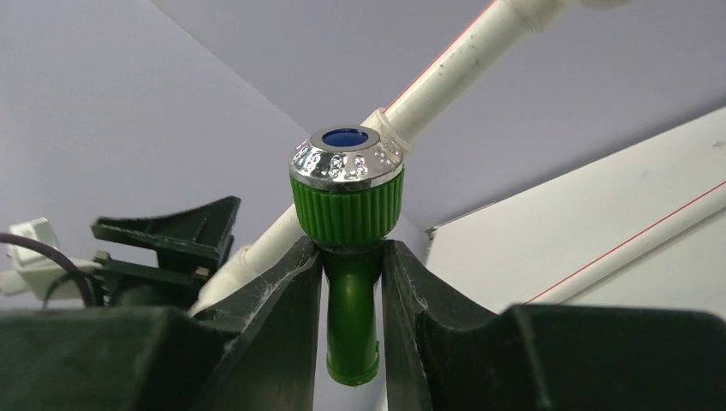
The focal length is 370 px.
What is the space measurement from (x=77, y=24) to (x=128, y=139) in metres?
0.235

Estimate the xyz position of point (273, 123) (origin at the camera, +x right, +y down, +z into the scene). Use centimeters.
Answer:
(-19.0, -17.5, 81.0)

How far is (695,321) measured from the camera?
3.5cm

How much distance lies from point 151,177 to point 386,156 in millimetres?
612

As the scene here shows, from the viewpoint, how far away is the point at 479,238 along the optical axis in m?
0.748

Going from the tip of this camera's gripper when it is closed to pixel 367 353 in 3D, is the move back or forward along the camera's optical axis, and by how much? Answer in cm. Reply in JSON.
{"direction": "back", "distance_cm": 1.9}

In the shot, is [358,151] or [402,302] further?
[358,151]

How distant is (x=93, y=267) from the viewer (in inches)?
11.40

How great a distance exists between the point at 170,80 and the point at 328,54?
0.309 meters

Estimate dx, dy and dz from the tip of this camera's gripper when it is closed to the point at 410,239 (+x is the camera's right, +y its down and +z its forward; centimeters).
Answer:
(13.0, 7.2, 78.6)

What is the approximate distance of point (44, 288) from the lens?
0.935ft

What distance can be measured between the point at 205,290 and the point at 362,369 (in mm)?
189

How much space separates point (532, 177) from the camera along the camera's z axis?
28.35 inches

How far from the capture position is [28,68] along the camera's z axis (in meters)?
0.573

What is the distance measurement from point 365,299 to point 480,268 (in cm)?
60.6

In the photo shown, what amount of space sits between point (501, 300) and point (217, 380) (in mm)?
618

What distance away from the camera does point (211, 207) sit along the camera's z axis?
34.5 cm

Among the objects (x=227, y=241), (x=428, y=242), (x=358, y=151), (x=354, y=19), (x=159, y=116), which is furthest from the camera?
(x=428, y=242)

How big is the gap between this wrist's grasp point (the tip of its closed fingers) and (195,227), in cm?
22.5

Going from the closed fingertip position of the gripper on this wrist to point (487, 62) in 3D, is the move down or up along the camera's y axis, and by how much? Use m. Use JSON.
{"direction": "up", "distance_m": 0.091}

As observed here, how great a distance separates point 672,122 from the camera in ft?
1.817

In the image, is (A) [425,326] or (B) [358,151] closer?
(A) [425,326]

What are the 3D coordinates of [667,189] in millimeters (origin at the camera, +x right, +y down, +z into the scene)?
(413, -19, 490)

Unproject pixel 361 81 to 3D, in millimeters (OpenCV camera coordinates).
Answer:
(3, -230, 697)

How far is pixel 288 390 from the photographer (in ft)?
0.217

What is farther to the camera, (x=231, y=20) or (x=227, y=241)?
(x=231, y=20)

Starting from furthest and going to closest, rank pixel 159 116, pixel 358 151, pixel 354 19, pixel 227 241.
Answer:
pixel 159 116, pixel 354 19, pixel 227 241, pixel 358 151
